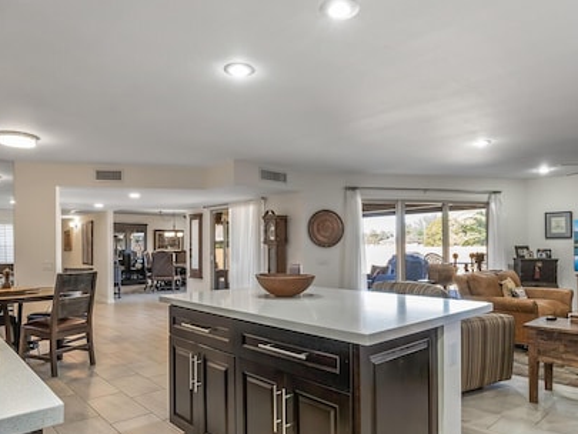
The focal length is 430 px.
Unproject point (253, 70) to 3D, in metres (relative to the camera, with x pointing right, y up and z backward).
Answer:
(-0.22, 0.92, -2.75)

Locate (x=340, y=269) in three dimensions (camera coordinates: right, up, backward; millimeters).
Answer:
(828, -845, -6827)

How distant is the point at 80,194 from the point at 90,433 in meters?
4.95

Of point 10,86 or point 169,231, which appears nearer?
point 10,86

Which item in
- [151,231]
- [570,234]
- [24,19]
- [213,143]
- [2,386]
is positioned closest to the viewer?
[2,386]

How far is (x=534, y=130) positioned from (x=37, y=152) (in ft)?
17.6

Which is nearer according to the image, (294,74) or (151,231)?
(294,74)

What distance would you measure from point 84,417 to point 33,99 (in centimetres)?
239

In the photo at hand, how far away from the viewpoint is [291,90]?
3.10 m

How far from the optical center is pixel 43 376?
419 cm

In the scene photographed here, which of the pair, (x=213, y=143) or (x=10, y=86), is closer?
(x=10, y=86)

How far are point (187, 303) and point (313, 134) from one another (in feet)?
7.82

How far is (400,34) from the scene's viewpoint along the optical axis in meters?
2.30

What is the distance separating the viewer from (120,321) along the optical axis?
7.05m

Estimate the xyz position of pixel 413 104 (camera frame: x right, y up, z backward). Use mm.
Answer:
(996, 892, -3457)

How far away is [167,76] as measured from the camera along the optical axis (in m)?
2.83

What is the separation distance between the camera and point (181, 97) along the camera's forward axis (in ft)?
10.6

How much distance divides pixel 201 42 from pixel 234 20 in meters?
0.30

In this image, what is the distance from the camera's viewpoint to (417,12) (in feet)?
6.82

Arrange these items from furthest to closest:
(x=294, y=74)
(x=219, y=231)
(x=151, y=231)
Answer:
(x=151, y=231), (x=219, y=231), (x=294, y=74)

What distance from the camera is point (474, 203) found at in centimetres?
766

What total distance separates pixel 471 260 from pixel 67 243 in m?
10.3

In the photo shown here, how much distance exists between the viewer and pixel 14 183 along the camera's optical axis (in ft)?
17.7
